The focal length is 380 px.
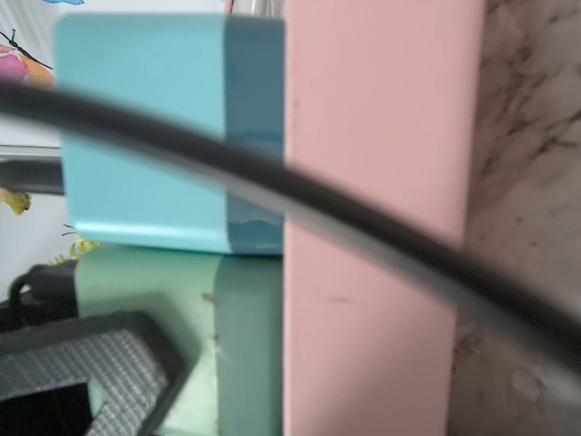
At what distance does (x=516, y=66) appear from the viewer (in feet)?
0.217

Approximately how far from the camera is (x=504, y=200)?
0.069 meters

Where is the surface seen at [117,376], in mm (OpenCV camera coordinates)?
(-31, 27, 76)

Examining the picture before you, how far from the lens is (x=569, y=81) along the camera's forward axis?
0.056m

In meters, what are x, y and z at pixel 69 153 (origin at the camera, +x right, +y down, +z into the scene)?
(-0.038, -0.010, 0.075)

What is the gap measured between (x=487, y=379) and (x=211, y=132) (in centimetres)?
7.0

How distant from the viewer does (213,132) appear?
0.065 metres

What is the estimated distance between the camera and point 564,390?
0.189ft

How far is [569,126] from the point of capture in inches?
2.22

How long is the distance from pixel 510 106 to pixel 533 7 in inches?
0.62

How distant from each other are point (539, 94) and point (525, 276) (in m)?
0.030

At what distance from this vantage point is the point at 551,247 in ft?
0.196

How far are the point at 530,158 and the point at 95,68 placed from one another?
75 mm

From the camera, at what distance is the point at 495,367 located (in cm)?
7.2

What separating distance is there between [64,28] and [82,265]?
3.9 centimetres

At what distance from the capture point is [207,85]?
0.214 ft

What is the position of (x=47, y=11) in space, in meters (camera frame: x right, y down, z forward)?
(-0.243, -0.196, 0.446)
